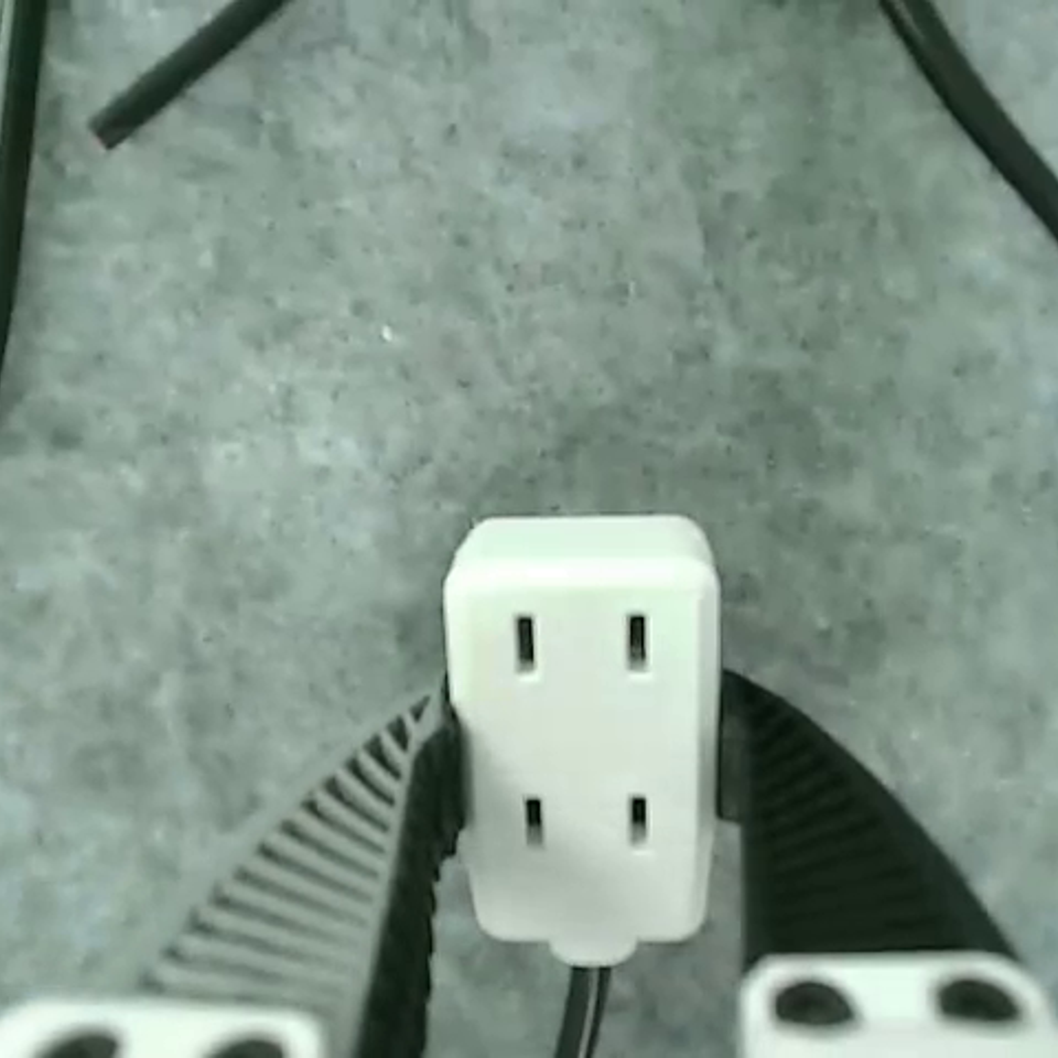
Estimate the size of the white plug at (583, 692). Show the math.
Actual span ≈ 5.2 cm
Opposite edges: (580, 519), (590, 964)
Apparent span = √((590 - 580)² + (964 - 519)²) = 445 px
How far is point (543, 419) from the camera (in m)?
0.125
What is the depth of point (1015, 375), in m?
0.133
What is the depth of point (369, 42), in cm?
11.6
